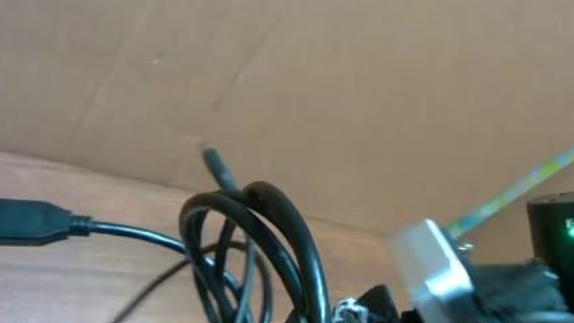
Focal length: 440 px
By my estimate, the surface at 573,241 is 20.7 cm from the camera.
Seen from the camera, the surface at 83,35 lies at a depth of 51.8 cm.
From where the picture was taken, the surface at 407,240 is about 19.1 cm away.
By my estimate, the surface at 356,38 is 58.1 cm from the camera.
